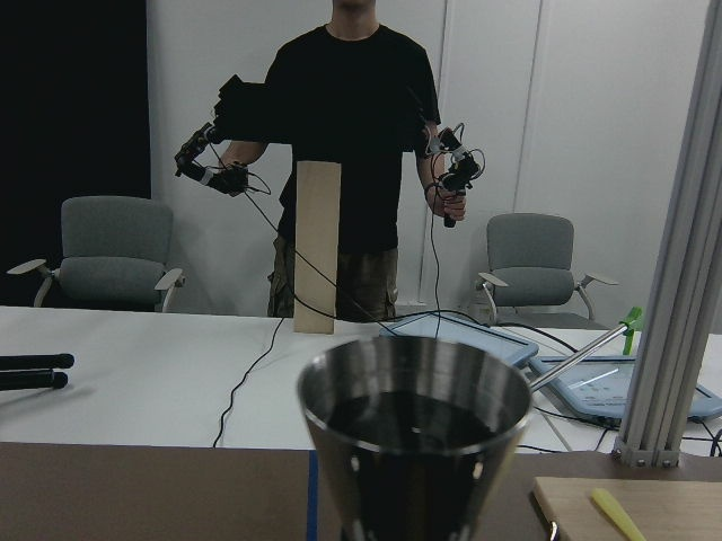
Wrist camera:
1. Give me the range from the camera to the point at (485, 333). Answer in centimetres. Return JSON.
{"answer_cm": 120}
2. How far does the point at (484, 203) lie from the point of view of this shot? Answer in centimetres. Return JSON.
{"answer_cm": 251}
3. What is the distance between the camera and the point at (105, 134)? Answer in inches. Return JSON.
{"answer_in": 84}
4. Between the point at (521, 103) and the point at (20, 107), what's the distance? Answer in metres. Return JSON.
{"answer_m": 2.10}
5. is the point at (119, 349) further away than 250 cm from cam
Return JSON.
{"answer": false}
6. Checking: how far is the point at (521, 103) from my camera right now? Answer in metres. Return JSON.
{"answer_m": 2.40}
